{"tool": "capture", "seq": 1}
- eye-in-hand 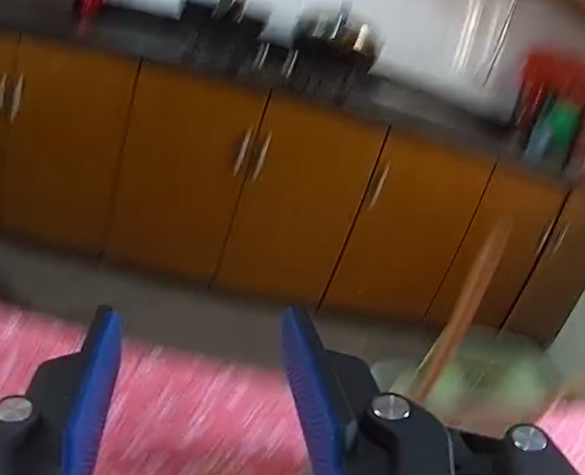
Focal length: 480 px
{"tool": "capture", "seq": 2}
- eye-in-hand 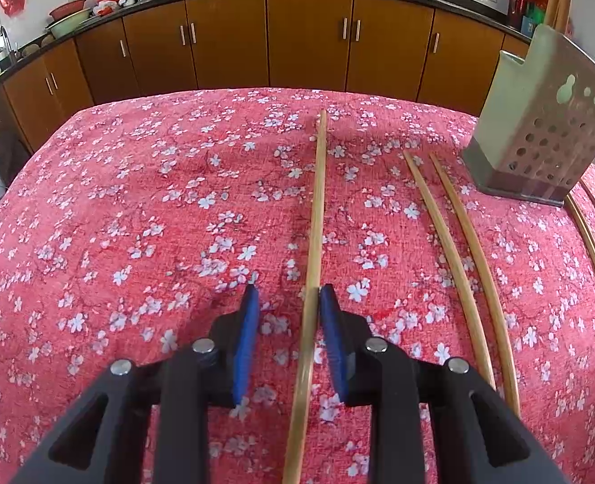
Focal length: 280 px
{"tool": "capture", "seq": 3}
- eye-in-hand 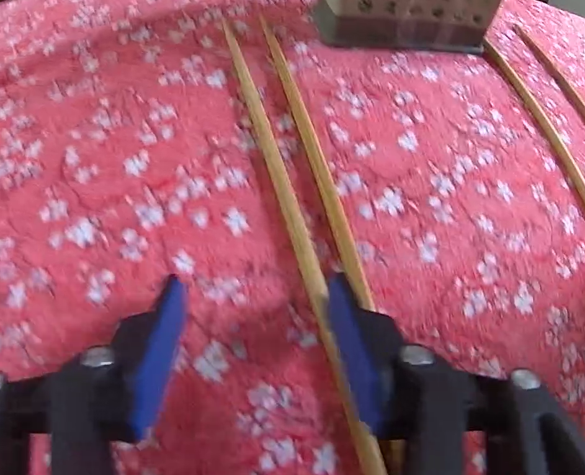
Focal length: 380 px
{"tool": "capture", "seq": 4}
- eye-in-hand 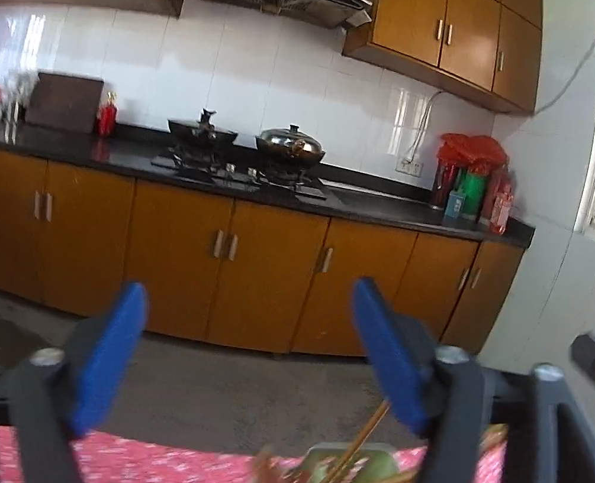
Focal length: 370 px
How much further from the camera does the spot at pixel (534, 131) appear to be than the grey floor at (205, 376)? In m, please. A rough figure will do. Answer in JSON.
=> {"value_m": 0.3}
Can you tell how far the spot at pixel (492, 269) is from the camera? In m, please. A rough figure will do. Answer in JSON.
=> {"value_m": 1.7}
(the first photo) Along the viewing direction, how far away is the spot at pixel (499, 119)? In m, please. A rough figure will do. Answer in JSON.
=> {"value_m": 2.0}
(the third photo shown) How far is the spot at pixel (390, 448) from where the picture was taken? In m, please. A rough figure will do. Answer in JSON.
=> {"value_m": 0.1}
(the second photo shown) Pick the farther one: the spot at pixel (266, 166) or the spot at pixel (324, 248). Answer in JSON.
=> {"value": "spot at pixel (266, 166)"}
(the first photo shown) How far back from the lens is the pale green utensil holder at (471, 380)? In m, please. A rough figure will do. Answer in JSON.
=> {"value_m": 0.3}
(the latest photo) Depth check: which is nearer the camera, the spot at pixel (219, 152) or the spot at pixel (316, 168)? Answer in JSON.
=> {"value": "spot at pixel (219, 152)"}
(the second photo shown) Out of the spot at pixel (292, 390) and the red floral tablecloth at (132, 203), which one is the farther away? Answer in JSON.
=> {"value": "red floral tablecloth at (132, 203)"}
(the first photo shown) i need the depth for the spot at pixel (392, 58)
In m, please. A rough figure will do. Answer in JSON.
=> {"value_m": 1.8}
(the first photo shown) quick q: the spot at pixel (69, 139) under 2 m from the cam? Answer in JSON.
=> {"value": true}
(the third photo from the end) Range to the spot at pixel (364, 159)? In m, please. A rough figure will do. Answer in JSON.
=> {"value_m": 0.2}
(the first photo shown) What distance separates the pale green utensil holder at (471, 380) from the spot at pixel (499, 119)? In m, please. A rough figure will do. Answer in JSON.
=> {"value_m": 2.0}
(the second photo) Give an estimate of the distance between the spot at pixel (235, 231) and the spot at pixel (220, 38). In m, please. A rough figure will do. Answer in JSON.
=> {"value_m": 1.3}
